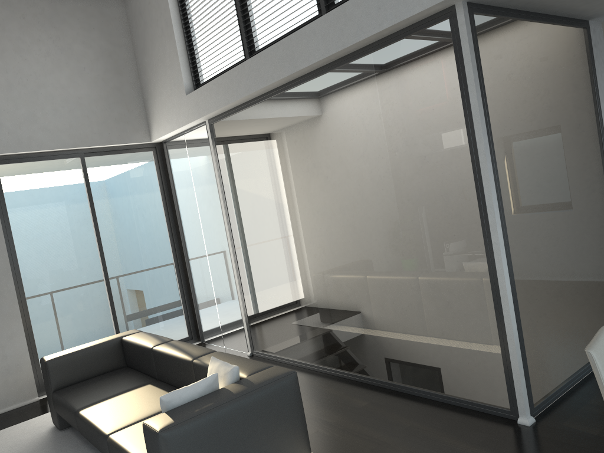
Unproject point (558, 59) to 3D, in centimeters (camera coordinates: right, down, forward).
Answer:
(194, -126, 395)

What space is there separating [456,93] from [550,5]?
3.48 ft

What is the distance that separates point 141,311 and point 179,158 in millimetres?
1986

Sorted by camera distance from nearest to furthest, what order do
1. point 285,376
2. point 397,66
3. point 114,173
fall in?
point 285,376
point 397,66
point 114,173

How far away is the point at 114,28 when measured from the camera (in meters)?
6.49

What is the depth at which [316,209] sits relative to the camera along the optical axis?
4.64 m

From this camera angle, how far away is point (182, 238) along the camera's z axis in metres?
6.86

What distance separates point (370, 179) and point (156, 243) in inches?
145

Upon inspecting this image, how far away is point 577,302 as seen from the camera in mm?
3902

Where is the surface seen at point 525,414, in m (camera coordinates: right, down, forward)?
(1.44, 1.22, 3.37)

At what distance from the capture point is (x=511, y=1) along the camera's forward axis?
3.40m

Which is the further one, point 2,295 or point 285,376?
point 2,295

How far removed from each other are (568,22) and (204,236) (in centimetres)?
435

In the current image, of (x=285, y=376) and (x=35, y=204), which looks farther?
(x=35, y=204)

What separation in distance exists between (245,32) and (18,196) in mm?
3140

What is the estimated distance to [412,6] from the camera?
10.9ft

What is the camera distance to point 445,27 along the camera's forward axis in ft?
10.9

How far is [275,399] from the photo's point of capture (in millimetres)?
3055

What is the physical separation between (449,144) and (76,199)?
4.56 meters

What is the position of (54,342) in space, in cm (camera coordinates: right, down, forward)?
(-281, 133, 595)

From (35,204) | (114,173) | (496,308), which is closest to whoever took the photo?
(496,308)

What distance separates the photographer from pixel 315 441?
364cm

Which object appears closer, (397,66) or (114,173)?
(397,66)
